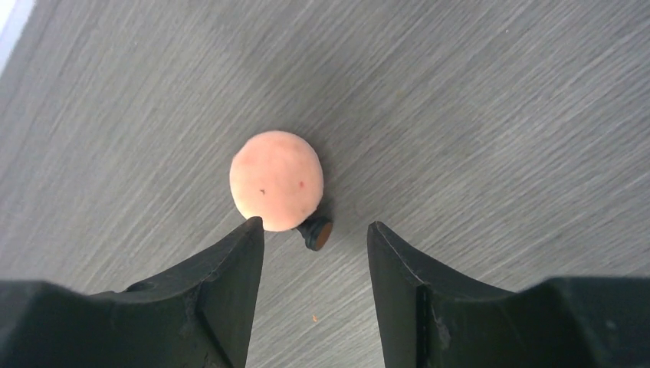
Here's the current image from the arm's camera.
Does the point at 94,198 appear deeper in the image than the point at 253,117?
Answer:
yes
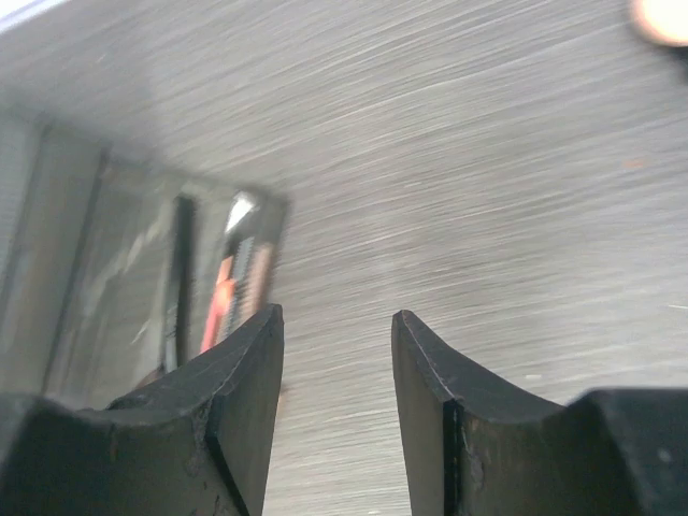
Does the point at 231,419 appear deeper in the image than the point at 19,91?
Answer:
no
